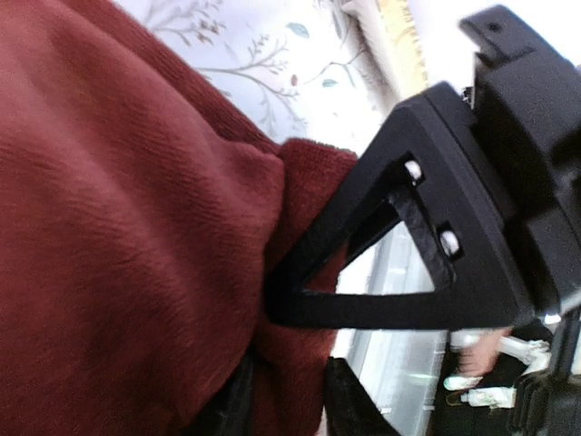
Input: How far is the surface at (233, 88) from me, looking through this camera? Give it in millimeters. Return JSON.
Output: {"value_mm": 110}
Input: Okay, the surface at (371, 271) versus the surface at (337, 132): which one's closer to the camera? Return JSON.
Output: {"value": "surface at (337, 132)"}
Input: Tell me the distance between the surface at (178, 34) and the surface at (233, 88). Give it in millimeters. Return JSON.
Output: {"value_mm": 30}
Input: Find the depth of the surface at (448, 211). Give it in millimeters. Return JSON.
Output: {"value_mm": 70}
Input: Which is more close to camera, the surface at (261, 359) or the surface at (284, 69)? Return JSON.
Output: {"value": "surface at (261, 359)"}
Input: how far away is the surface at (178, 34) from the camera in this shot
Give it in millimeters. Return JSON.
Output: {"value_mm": 87}
